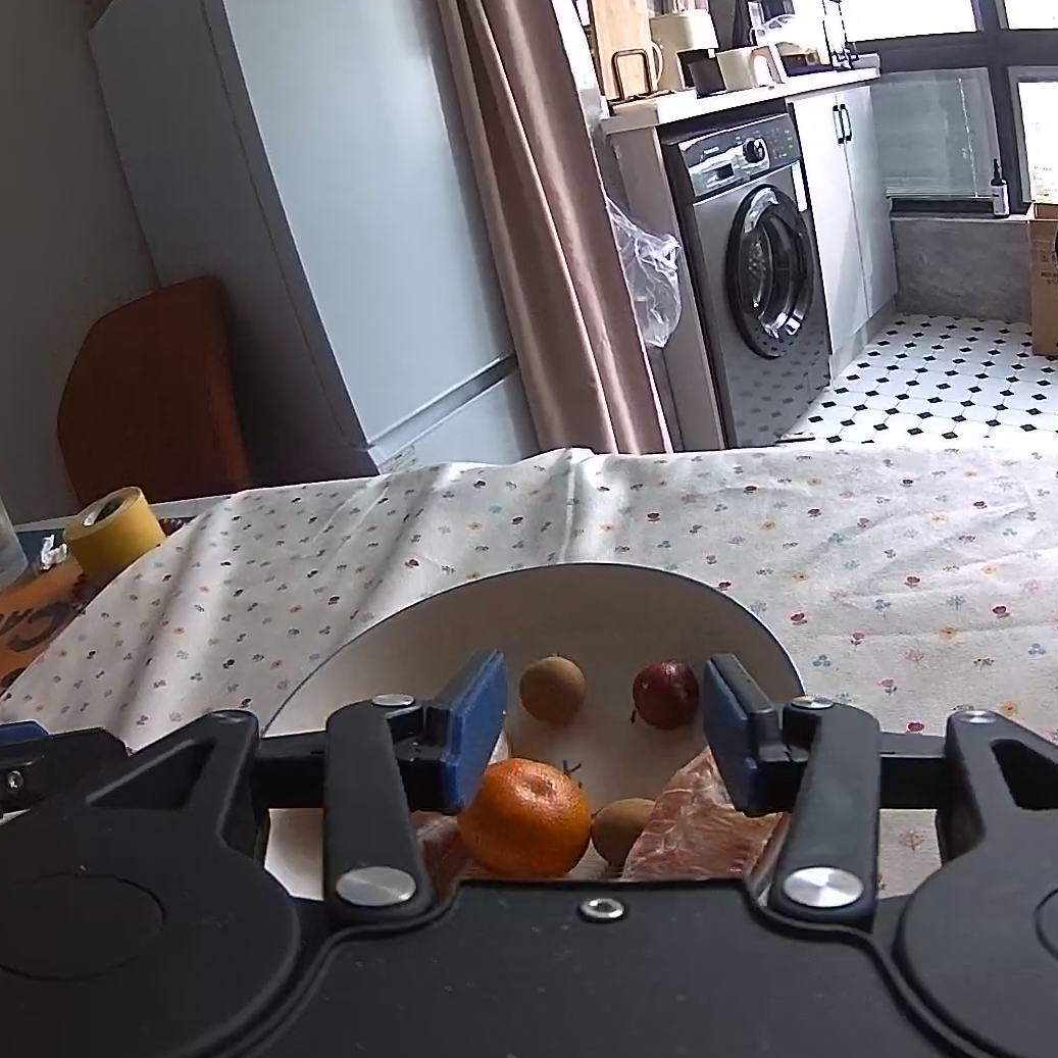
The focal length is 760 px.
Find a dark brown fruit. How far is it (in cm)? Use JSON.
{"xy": [667, 689], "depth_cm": 27.2}
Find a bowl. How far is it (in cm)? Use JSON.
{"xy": [616, 620], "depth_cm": 30.9}
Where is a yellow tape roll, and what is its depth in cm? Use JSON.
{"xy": [117, 527], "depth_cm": 51.1}
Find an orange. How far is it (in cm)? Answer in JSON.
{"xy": [525, 827], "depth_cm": 21.5}
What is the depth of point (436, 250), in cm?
111.7
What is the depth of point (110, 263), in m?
1.162
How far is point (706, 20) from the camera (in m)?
1.908
